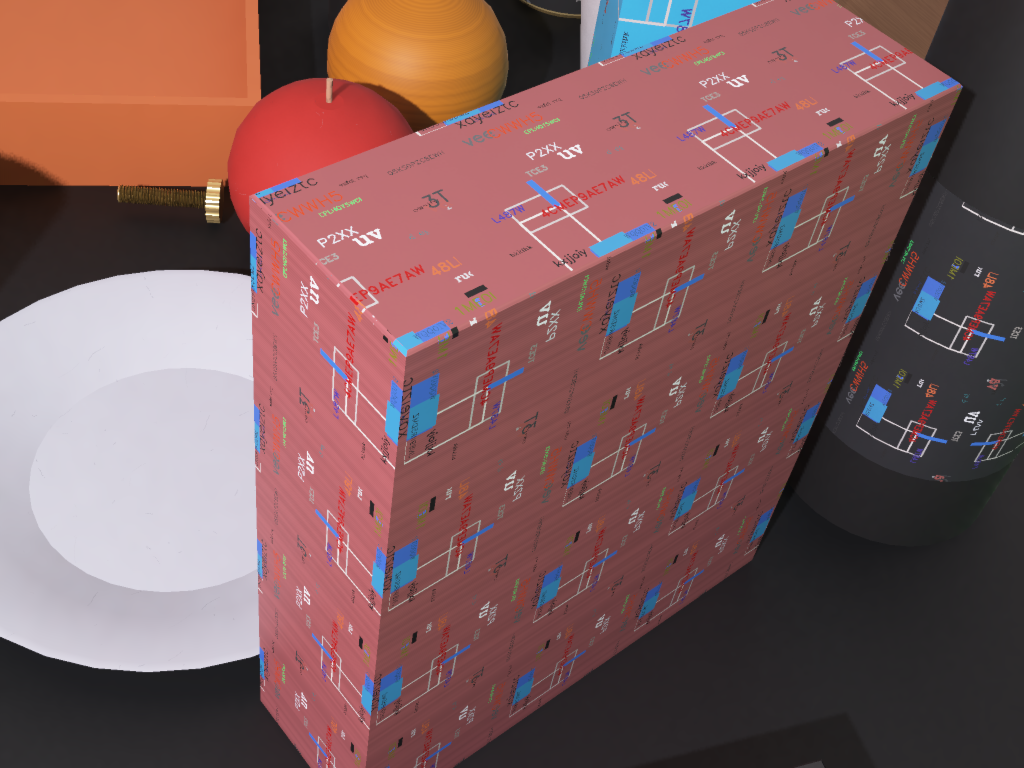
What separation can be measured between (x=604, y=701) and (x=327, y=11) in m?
0.421

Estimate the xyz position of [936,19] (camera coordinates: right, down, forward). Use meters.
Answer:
(0.781, -0.671, 2.449)

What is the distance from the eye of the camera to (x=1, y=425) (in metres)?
0.481

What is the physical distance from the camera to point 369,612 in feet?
1.057

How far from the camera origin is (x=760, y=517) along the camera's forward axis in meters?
0.467

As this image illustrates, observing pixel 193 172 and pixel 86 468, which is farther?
pixel 193 172

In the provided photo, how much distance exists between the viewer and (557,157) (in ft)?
0.979

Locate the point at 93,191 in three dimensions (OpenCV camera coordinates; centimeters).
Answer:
(-18.5, -8.5, 58.8)

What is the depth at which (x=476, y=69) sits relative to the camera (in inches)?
23.21

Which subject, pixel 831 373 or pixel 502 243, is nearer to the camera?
pixel 502 243

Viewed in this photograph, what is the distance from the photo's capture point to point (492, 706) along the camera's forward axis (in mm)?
411

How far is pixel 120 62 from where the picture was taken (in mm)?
649

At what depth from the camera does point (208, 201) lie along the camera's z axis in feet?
1.869

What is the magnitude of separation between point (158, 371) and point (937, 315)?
0.946 ft

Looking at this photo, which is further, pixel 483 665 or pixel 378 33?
pixel 378 33

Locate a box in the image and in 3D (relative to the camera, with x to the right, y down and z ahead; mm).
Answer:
(558, 366), at (10, -4, 295)

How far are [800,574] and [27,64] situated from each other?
0.432 m

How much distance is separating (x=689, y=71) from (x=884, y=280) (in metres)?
0.145
